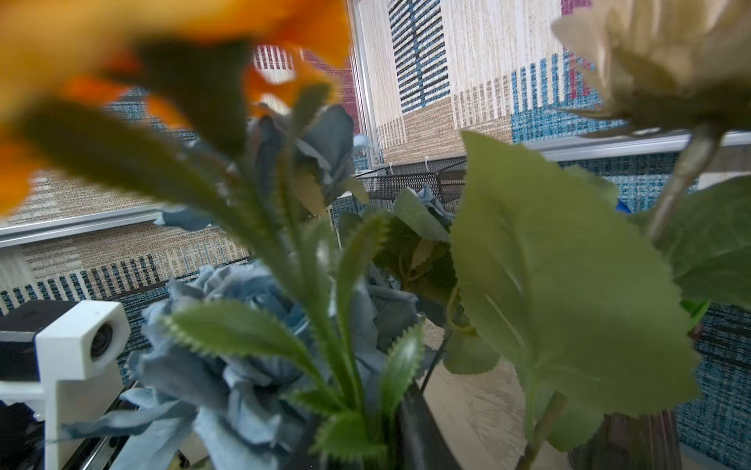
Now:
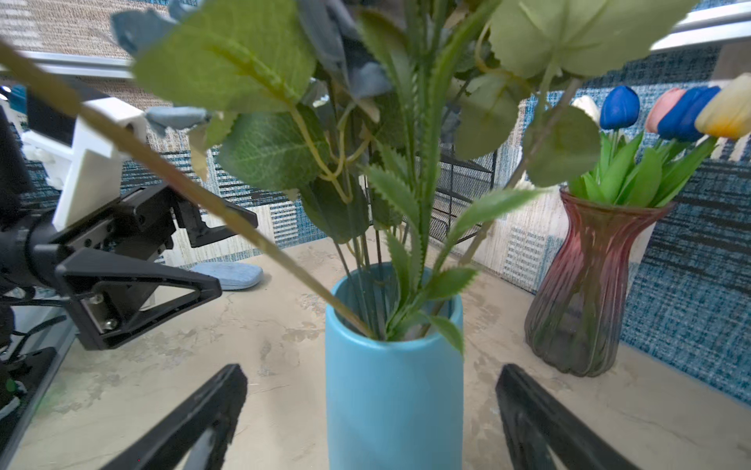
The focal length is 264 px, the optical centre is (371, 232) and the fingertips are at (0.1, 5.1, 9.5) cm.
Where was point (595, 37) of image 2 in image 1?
[573, 369]
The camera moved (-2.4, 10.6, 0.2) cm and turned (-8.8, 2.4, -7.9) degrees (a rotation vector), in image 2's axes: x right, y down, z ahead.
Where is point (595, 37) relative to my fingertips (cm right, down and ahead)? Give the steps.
Same point in image 1: (573, 369)
Lens distortion: small
Without the rotation = (573, 369) rotated by (8.8, -2.4, 7.9) degrees = (527, 341)
Disparity in y = 341 − 37 = 304 px
Pixels from centre = 341 − 232 = 109 px
Depth = (focal length × move down − pixels from centre × move ahead) / disparity = (264 × 10.6 − 109 × 0.2) / 304 = (2798.4 − 21.8) / 304 = 2776.6 / 304 = 9.1 cm
Right of the camera ≈ 7.8 cm
Down from the camera ≈ -6.3 cm
Offset = (right, down, depth) − fingertips = (7.8, -6.3, 9.1) − (0.1, 5.1, 9.5) = (7.7, -11.4, -0.4) cm
Between the fingers? no
